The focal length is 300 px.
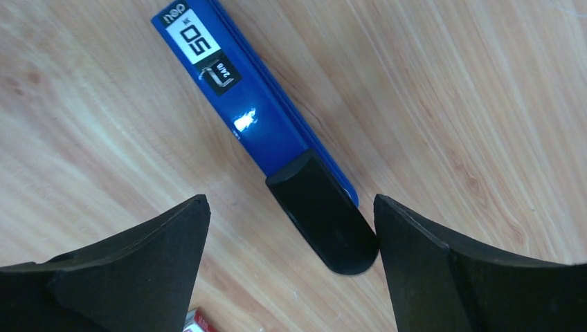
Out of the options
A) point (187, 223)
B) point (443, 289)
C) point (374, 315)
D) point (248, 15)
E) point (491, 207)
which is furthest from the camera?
point (374, 315)

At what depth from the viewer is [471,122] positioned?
7.21 inches

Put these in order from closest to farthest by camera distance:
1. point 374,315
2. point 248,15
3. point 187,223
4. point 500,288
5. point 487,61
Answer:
point 500,288, point 187,223, point 248,15, point 487,61, point 374,315

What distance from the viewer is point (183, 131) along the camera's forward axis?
16.6cm

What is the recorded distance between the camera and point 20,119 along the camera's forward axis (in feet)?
0.509

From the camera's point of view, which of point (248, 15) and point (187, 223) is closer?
point (187, 223)

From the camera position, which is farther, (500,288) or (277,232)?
(277,232)

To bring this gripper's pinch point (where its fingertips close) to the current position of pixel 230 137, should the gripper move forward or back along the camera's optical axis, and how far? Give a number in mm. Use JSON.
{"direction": "forward", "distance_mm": 21}

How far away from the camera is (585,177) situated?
0.679 feet

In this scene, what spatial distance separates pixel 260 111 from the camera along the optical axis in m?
0.122

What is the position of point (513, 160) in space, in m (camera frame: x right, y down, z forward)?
(0.149, -0.003, 0.196)

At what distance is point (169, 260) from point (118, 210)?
9.9 cm

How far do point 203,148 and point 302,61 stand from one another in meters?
0.074

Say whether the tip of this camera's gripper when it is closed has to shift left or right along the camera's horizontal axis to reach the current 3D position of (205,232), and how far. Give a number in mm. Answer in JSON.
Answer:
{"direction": "left", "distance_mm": 35}

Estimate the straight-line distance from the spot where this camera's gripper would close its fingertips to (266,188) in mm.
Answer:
36

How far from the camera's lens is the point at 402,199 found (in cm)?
19.7

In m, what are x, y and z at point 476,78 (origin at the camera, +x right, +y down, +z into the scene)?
(0.110, -0.051, 0.174)

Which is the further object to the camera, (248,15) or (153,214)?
(153,214)

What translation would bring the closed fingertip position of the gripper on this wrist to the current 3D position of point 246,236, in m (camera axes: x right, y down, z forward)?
(-0.023, 0.029, 0.044)

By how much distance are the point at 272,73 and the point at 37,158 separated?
0.138 metres

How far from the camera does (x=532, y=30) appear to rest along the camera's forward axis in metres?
0.168

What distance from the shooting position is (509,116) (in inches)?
7.26

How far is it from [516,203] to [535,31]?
11.3 centimetres

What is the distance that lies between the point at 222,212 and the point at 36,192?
10.6cm

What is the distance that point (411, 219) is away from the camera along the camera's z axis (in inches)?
4.09

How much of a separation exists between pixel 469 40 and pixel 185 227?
7.01 inches

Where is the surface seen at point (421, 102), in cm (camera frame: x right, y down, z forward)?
(7.8, -3.7, 17.5)
